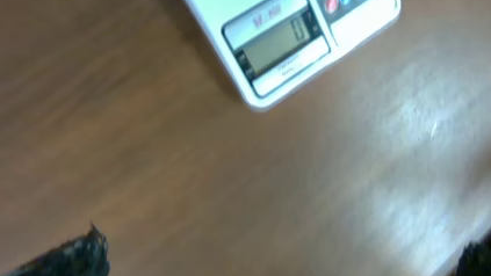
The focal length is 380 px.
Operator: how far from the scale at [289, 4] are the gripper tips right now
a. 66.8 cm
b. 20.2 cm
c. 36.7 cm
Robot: b.
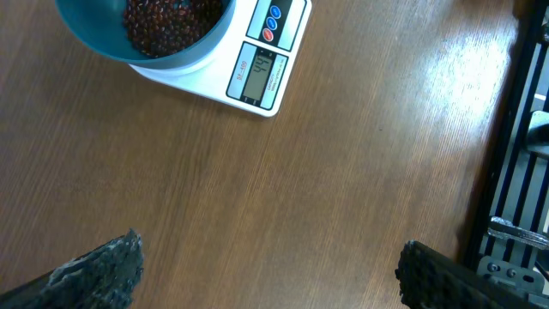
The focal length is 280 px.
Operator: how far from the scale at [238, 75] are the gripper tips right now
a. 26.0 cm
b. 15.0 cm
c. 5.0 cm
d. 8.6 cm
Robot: a.
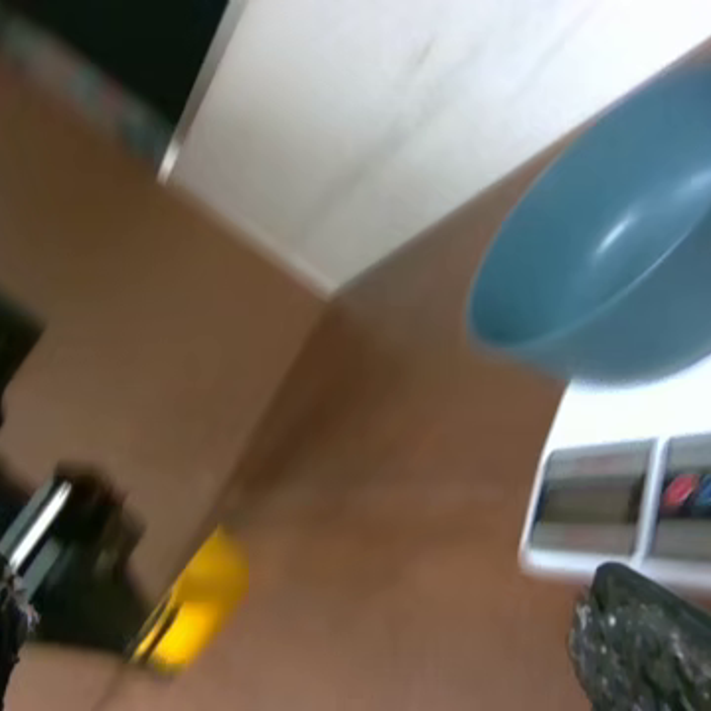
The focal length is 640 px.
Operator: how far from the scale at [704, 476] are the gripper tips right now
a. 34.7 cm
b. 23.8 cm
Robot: b.
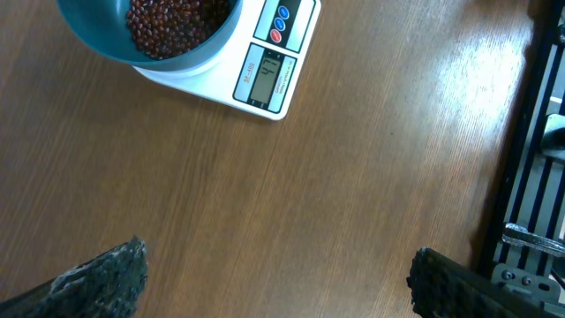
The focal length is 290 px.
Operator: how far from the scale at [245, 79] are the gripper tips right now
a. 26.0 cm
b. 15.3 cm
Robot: a.
